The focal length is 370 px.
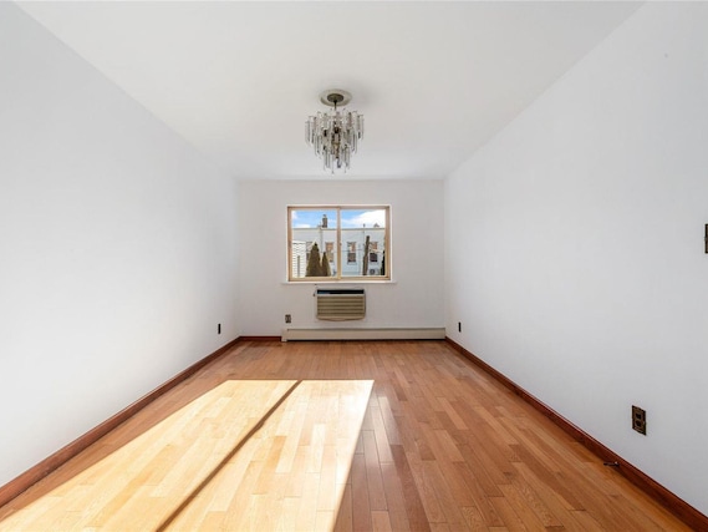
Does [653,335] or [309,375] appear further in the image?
[309,375]

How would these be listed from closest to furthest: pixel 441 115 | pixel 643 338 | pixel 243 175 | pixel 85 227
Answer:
pixel 643 338, pixel 85 227, pixel 441 115, pixel 243 175

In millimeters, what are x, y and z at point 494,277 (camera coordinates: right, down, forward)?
(1359, 108, 3614)

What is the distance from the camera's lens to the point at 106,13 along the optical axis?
5.75ft

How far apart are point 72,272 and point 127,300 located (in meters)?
0.56

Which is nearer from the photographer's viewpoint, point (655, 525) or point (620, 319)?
point (655, 525)

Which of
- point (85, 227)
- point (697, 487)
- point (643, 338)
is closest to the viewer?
point (697, 487)

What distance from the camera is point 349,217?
5488 millimetres

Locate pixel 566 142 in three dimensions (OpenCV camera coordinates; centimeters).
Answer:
(137, -79, 241)

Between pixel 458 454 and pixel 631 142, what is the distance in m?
1.86

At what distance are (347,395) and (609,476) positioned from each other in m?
1.76

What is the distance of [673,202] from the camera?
1.63 m

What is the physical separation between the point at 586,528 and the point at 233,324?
4373 mm

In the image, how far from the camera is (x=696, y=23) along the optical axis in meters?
1.53

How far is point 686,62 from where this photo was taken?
158 cm

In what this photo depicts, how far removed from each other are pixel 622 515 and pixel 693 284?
101cm

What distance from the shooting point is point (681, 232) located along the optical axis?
159 cm

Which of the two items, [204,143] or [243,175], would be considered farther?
[243,175]

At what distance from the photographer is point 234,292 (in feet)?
16.6

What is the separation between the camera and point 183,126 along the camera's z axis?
10.6 feet

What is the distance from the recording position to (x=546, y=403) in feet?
8.63

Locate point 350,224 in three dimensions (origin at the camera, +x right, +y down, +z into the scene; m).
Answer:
(-0.06, -0.61, 5.49)

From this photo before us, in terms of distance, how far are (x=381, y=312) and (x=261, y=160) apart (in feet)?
8.63
